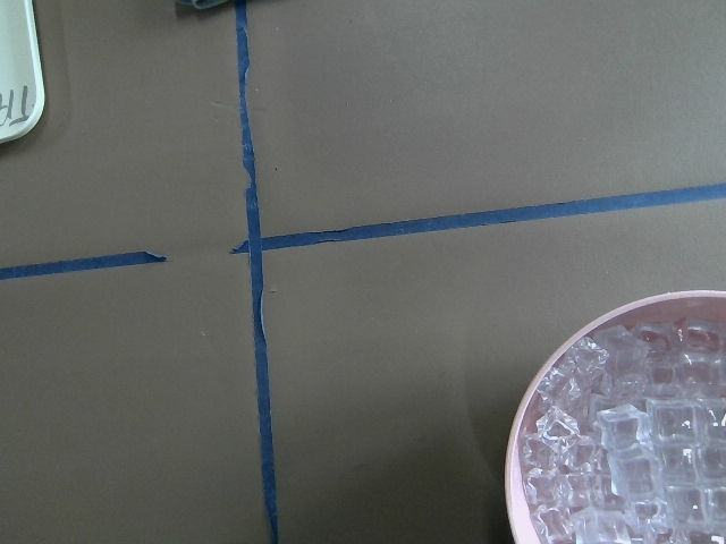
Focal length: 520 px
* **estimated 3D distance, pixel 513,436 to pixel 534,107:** 9.5 inches
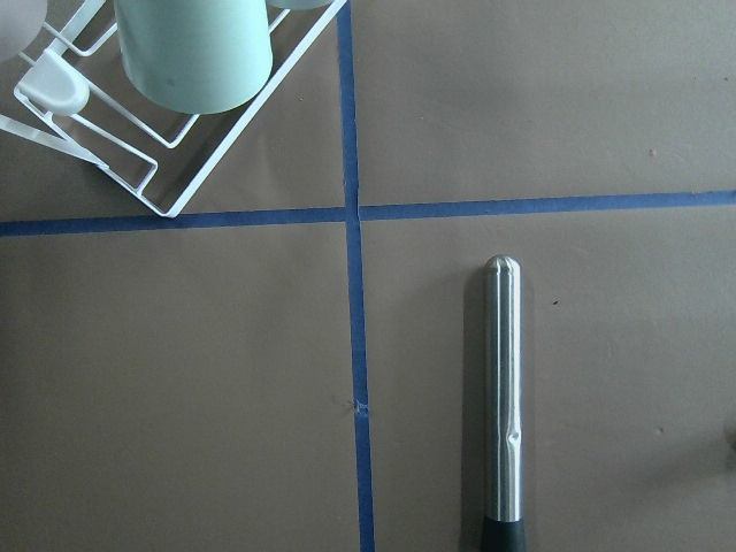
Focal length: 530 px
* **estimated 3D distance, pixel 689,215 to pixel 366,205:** 8.7 inches
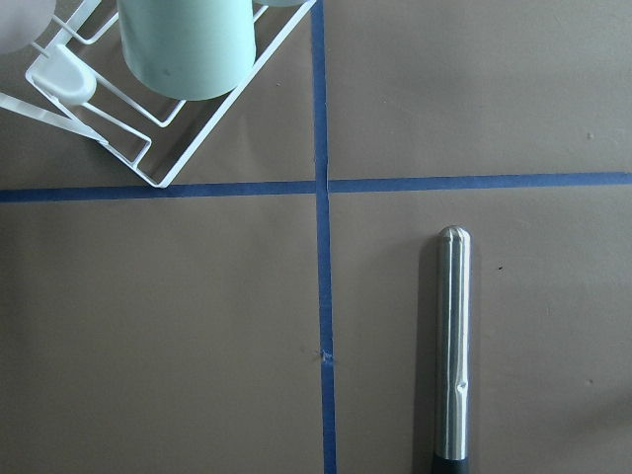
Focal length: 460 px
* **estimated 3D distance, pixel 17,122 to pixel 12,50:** 3.7 inches
